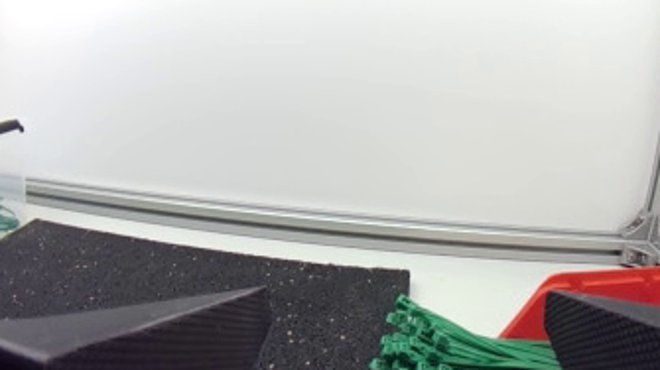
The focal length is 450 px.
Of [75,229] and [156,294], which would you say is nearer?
[156,294]

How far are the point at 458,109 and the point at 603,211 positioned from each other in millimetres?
274

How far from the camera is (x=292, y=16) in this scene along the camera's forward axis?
0.593 meters

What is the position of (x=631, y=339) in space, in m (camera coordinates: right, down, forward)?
(0.049, 0.027, 0.059)

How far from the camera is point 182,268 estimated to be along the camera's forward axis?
0.516 meters

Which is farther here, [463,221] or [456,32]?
[463,221]

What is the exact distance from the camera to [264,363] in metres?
0.362

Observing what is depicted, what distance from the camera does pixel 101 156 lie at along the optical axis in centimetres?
72.5

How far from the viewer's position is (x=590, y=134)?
0.553 meters

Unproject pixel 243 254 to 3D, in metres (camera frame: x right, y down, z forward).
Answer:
(-0.111, 0.087, 0.556)

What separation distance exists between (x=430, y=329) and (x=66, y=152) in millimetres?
754

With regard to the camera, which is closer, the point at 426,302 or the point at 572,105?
the point at 426,302

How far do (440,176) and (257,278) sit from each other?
11.44 inches

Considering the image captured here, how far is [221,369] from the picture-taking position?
82mm

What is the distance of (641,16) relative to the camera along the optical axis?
19.14 inches

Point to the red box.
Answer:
(649,296)

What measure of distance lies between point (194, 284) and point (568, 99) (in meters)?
0.537

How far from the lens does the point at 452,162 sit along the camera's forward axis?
0.608 metres
